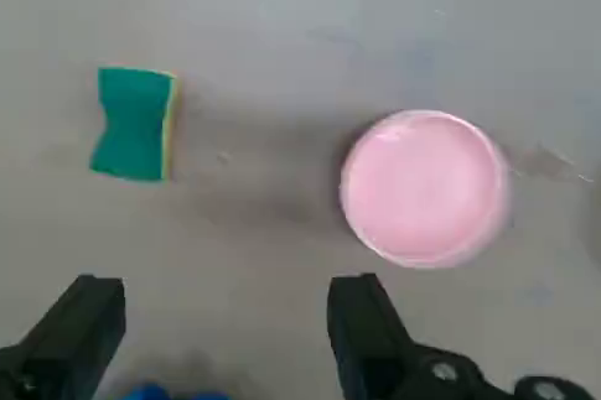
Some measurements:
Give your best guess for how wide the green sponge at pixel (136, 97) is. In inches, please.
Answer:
2.4 inches
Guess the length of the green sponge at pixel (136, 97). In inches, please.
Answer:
4.2 inches
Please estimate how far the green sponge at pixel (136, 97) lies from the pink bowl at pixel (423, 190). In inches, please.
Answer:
11.1 inches
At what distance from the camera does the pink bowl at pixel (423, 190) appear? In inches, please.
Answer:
17.5 inches
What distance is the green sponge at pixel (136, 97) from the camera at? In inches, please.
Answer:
17.7 inches
